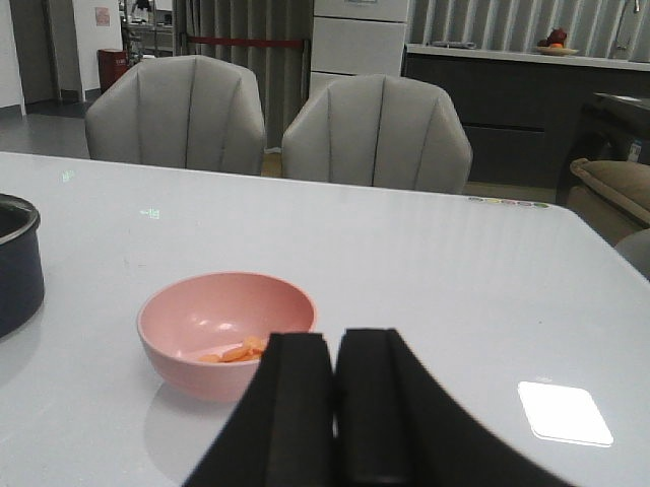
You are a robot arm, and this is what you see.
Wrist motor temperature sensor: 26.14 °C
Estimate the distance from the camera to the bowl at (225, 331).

0.436 m.

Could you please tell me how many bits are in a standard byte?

Eight bits

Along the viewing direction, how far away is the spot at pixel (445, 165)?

1.249 m.

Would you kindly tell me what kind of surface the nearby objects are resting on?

They are resting on a smooth, glossy white tabletop.

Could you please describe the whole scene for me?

A pink bowl with a few orange pieces inside sits on a glossy white table, with part of a dark round container at the left edge and a white square on the right. The dark gripper reaches in from the bottom of the view. Behind the table are two light grey padded chairs, with a dark cabinet and a pale countertop further back.

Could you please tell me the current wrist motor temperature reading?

26.14 °C

